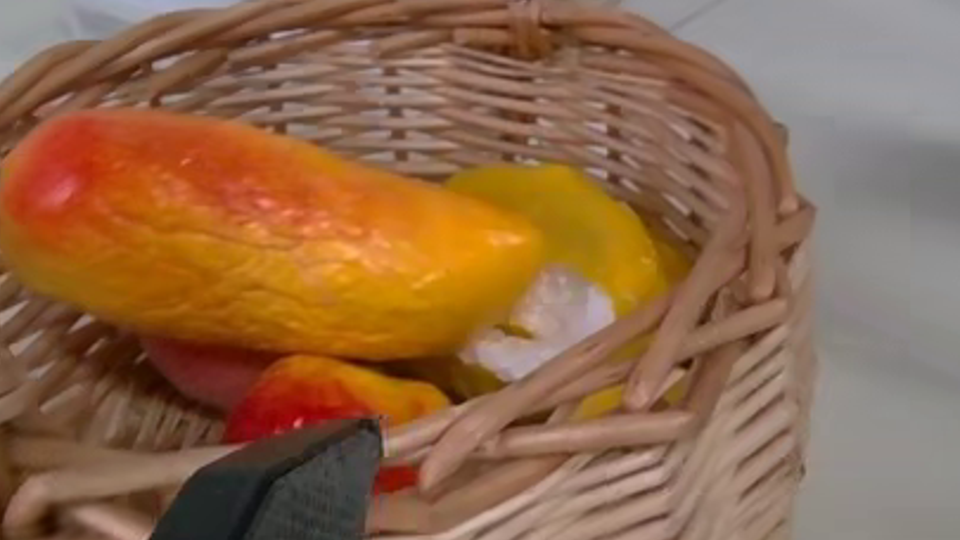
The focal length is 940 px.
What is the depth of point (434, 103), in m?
0.273
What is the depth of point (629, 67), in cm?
24.2
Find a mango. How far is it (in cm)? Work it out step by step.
Location: (188, 228)
Edges: (0, 200), (533, 279)
Span in the image = √((533 - 0)² + (279 - 200)²) = 539 px
True span ≈ 11.6 cm
Depth = focal length × true span / span in the image = 940 × 11.6 / 539 = 20.2 cm
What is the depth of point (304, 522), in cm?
8.2
